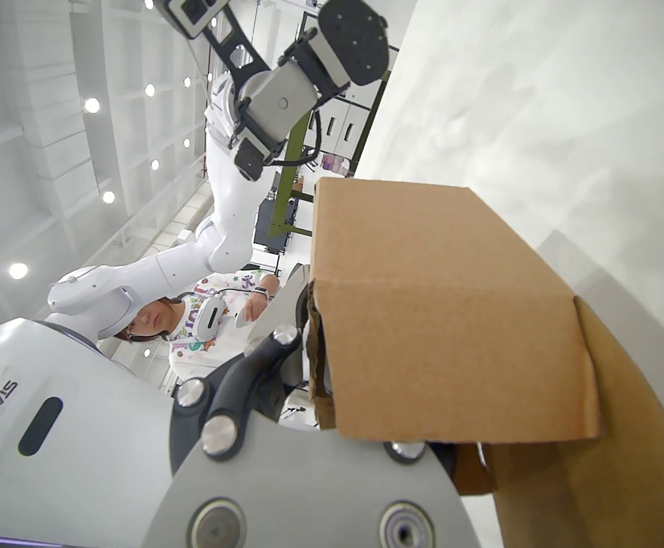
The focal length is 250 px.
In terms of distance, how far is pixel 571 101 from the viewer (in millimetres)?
136

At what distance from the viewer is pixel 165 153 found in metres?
4.887

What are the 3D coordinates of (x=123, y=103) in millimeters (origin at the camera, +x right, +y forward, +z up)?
(-3493, 3690, 2850)

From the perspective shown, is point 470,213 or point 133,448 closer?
point 470,213

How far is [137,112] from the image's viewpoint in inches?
157.03

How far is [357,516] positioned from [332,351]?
32mm

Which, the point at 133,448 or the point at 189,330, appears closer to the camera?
the point at 133,448

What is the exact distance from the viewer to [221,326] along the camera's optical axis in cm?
87.5

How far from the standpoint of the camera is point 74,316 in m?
0.411

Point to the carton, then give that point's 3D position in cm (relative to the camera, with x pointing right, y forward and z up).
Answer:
(442, 311), at (3.0, 6.8, -1.0)

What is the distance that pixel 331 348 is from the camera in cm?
6.2

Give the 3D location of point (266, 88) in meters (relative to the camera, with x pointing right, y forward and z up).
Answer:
(-0.052, 0.183, 0.146)

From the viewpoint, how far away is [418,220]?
0.102 metres

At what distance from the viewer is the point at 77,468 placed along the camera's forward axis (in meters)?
0.278

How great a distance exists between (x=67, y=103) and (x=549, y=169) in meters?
5.659

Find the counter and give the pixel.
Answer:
(519, 103)

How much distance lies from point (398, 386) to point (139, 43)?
6.071 metres

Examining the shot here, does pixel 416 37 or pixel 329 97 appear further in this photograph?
pixel 416 37

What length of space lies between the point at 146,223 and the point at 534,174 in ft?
20.338
